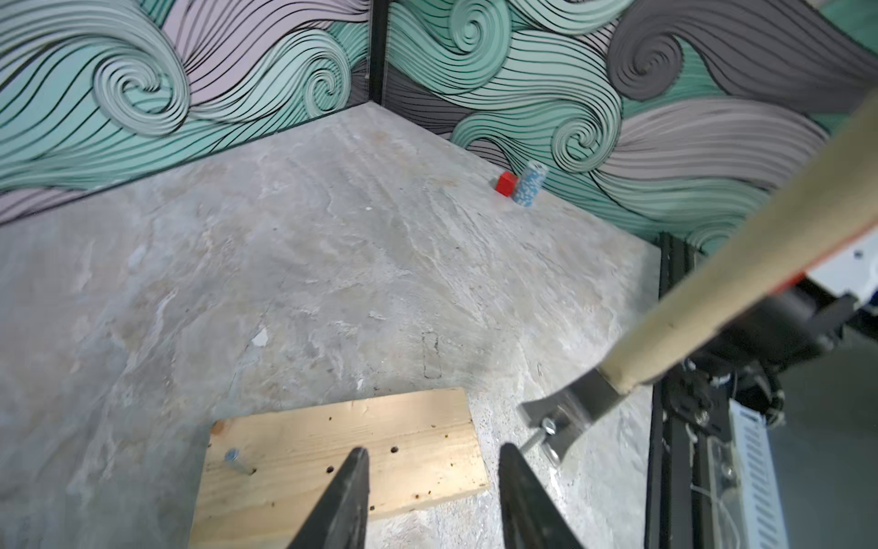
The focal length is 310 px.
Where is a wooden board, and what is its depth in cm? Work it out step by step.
Position in the image: (251, 511)
Endpoints: (199, 491), (479, 450)
Size in pixels = √((479 - 199)² + (491 - 450)²) = 283 px
Real size ≈ 20.2 cm
Depth = focal length · real size / size in pixels = 310 · 20.2 / 283 = 22.1 cm
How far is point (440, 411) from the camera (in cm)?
27.0
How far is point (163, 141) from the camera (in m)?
0.470
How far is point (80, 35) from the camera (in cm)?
35.9
